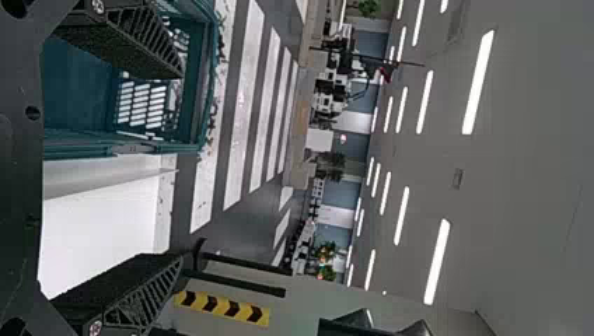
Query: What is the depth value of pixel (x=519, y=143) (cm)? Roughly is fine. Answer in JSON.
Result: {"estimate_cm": 274}
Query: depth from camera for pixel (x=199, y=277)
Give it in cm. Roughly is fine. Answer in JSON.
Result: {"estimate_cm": 243}
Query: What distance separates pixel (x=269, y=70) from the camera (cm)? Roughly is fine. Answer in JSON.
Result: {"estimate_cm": 417}
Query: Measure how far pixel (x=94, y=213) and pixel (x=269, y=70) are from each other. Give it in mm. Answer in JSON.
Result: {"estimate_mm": 3938}
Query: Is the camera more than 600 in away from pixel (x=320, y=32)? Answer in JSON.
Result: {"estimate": false}
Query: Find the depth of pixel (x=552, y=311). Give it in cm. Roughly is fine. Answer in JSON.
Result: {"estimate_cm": 201}
